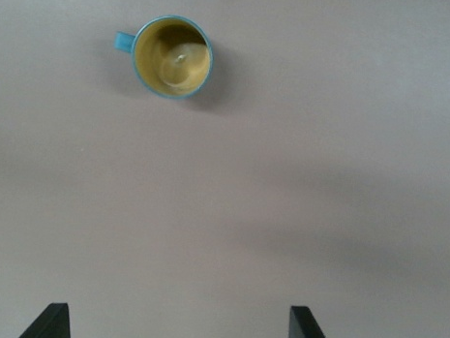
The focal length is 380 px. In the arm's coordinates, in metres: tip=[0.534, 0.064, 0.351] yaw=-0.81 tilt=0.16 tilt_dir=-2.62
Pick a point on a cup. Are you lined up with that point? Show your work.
Cup: at (169, 49)
Where the gripper would land: (206, 151)
Error right in the picture ≈ -0.044 m
Error up in the picture ≈ 0.130 m
Picture right, in the arm's axes = (cos(yaw), sin(yaw)) = (cos(-0.81), sin(-0.81)) = (0.689, -0.724)
Picture up, in the arm's axes = (-sin(yaw), cos(yaw)) = (0.724, 0.689)
Move = error right × picture right + error up × picture up = -0.044 × (0.689, -0.724) + 0.130 × (0.724, 0.689) = (0.064, 0.121) m
Goal = tip + move = (0.534, 0.064) + (0.064, 0.121) = (0.598, 0.185) m
Distance to move = √(0.064² + 0.121²) = 0.137 m
Lined up (within 0.02 m)? 0.137 ≥ 0.02, so no
